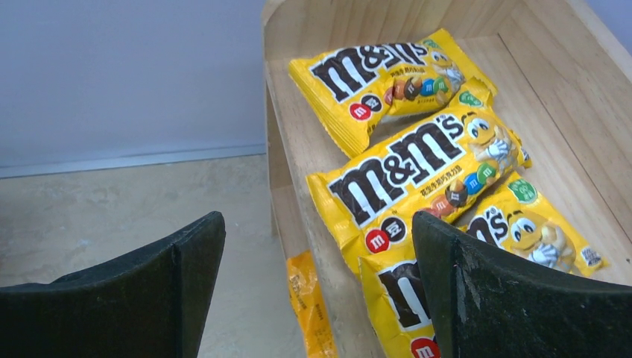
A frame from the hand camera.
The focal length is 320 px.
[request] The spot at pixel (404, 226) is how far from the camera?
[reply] 16.1 cm.
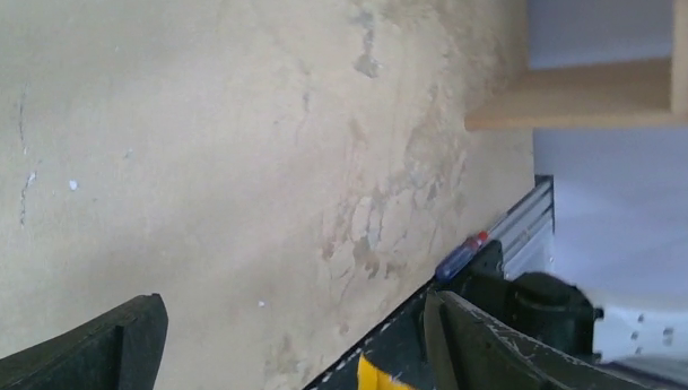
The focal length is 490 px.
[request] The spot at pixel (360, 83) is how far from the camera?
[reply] 43.6 cm.
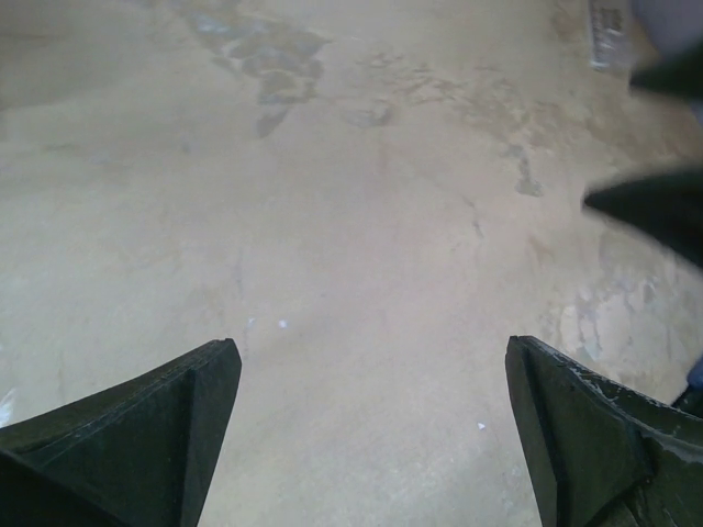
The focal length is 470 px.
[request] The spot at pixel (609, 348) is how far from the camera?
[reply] 41.0 cm.
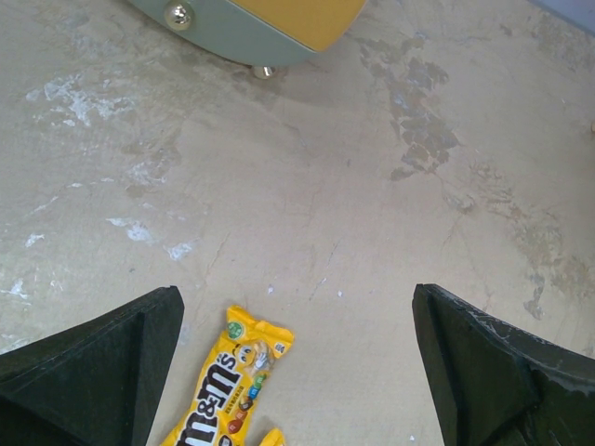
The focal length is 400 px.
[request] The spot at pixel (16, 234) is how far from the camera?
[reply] 31.0 cm.
